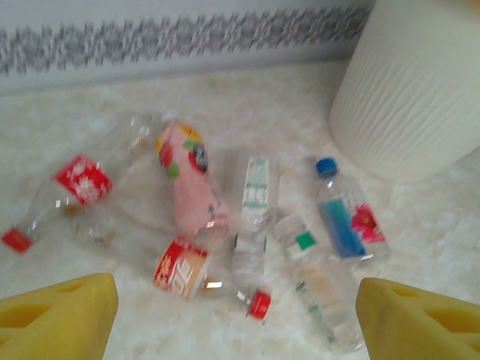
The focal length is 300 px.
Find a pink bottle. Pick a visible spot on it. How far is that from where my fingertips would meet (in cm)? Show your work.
Where the fingertips would meet: at (237, 290), depth ≈ 9.4 cm
Pink bottle: at (191, 187), depth ≈ 36.5 cm
Forward = object depth - fingertip depth = 36.5 - 9.4 = 27.1 cm
Right of the fingertips ≈ -5.4 cm
Down from the fingertips ≈ -2.8 cm
Straight-line distance = sqrt(forward^2 + right^2 + down^2) = sqrt(27.1^2 + (-5.4)^2 + (-2.8)^2) = 27.8 cm
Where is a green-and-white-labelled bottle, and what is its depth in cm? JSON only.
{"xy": [256, 187], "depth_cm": 37.8}
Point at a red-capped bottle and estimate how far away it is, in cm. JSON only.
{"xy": [201, 275], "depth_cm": 31.8}
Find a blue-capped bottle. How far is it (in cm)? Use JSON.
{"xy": [347, 221], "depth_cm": 37.9}
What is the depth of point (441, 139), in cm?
37.8
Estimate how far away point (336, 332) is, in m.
0.35
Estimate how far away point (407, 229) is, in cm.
43.8
